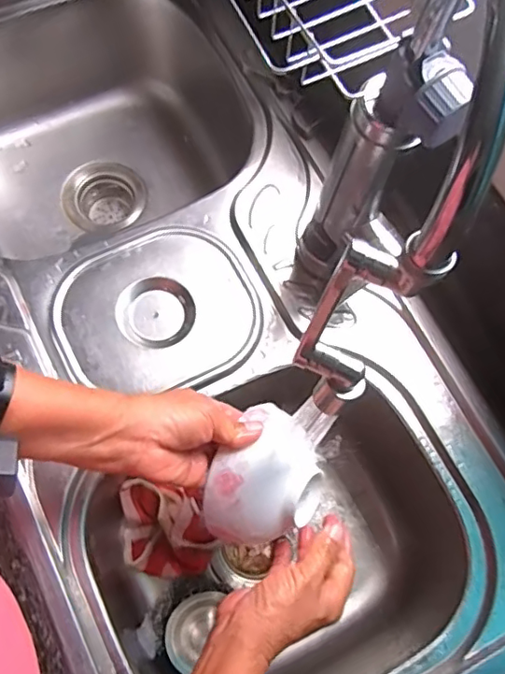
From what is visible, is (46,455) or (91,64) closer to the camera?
(46,455)

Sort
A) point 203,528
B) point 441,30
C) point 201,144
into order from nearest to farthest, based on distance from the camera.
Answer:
point 441,30
point 203,528
point 201,144

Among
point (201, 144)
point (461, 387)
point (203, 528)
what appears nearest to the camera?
point (461, 387)

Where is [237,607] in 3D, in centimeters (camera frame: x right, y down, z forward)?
(-1.1, 19.0, 39.1)

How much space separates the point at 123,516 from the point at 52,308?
0.23 m

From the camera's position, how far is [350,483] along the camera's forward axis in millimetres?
657

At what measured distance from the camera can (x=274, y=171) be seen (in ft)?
2.00

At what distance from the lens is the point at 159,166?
0.80 meters

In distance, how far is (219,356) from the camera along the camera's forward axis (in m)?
0.54

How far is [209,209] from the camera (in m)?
0.59

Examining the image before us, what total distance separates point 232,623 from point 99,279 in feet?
1.09

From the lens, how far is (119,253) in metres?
0.56

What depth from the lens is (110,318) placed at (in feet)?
1.76

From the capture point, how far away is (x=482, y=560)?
0.50m

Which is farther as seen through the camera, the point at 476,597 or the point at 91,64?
the point at 91,64

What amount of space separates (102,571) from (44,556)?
0.482ft

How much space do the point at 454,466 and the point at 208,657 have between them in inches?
10.90

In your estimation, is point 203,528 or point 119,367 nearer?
point 119,367

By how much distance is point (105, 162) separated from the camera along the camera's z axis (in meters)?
0.79

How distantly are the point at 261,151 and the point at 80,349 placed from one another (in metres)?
0.29

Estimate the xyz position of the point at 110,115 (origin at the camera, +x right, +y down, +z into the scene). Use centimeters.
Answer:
(-20.0, -30.9, 79.9)

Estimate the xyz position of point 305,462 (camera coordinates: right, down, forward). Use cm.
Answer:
(4.2, 10.1, 45.4)

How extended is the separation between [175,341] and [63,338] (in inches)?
4.22
